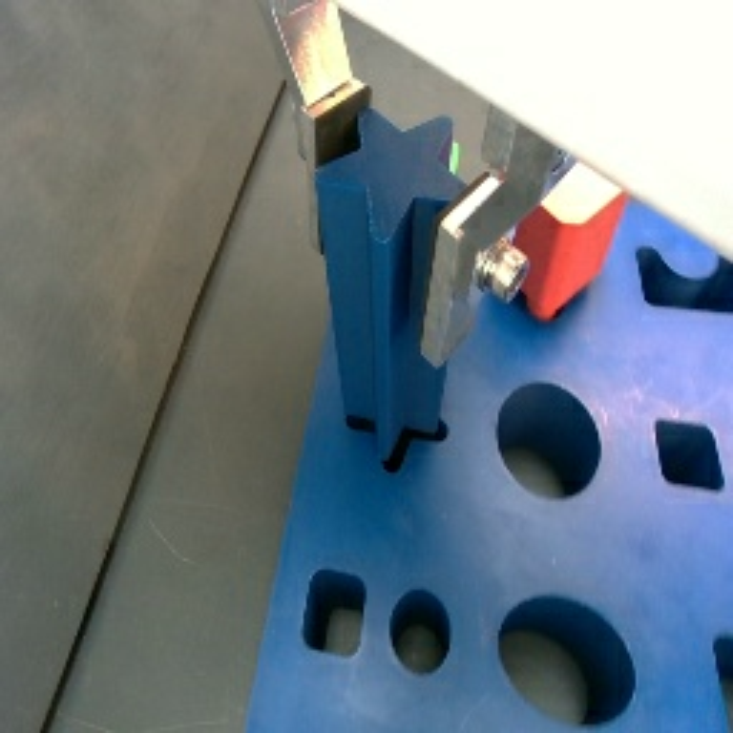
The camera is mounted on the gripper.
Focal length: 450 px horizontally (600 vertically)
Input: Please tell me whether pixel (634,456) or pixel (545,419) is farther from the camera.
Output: Pixel (545,419).
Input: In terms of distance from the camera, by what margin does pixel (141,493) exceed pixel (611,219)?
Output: 0.065 meters.
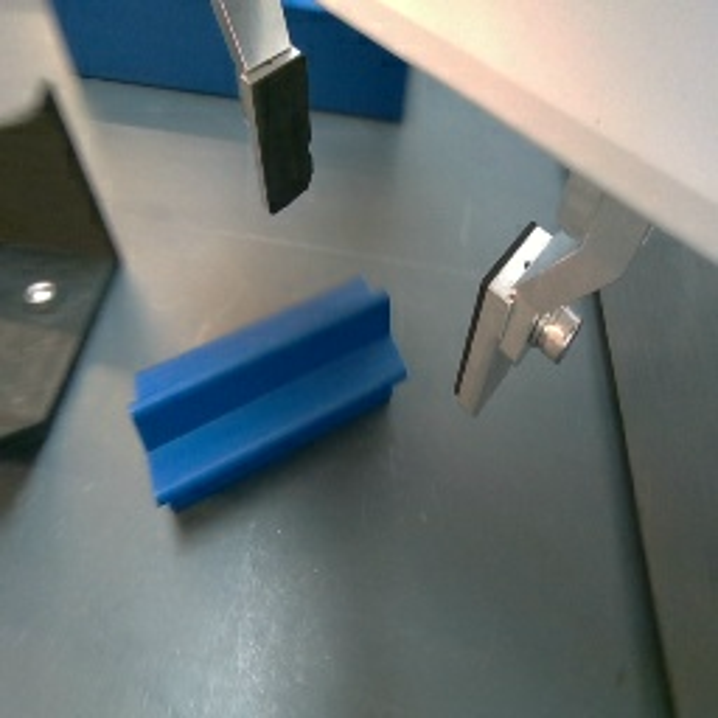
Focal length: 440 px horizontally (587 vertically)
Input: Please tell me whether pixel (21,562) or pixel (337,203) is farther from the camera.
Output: Pixel (337,203).
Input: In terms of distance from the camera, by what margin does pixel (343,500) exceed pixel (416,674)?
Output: 0.026 meters.
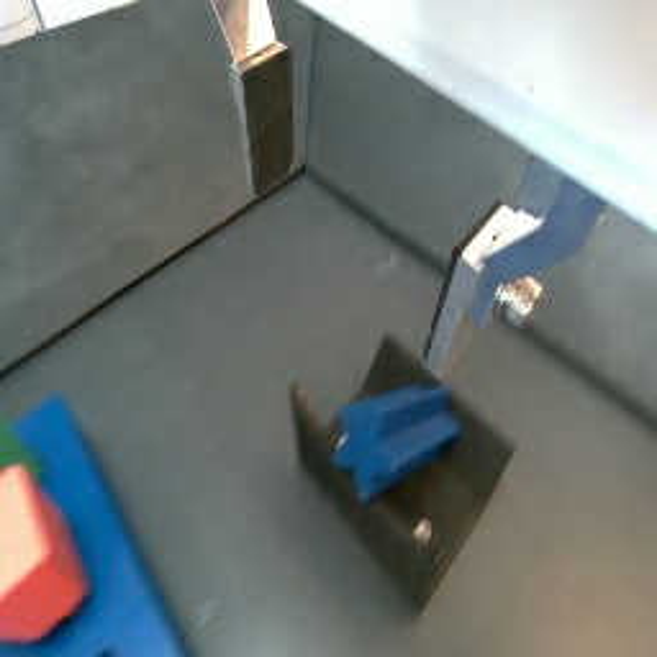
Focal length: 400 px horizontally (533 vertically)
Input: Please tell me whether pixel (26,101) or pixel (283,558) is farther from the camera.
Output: Pixel (26,101).
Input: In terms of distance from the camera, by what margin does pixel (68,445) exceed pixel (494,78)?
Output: 0.212 meters.
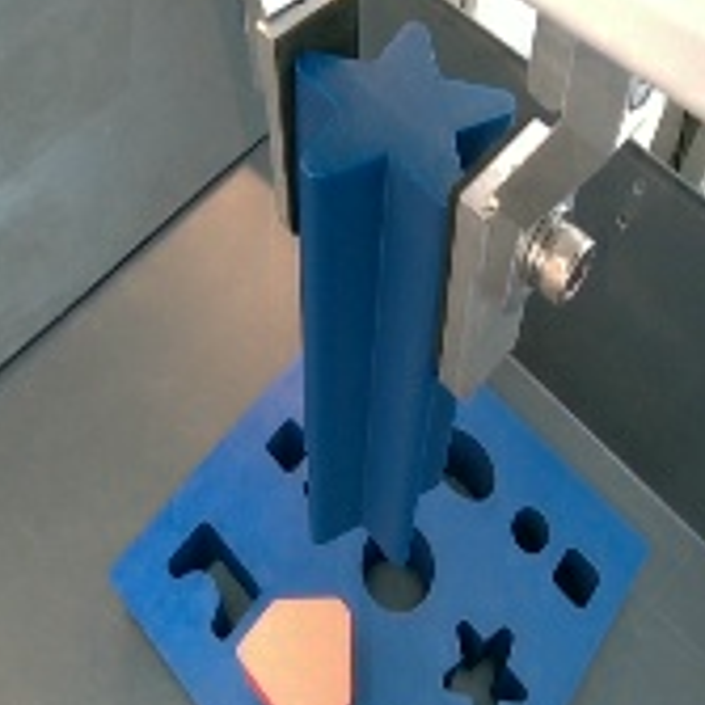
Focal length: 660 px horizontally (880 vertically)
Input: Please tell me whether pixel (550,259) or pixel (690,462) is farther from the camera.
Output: Pixel (690,462).
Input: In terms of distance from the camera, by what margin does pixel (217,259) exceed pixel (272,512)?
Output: 0.145 meters.
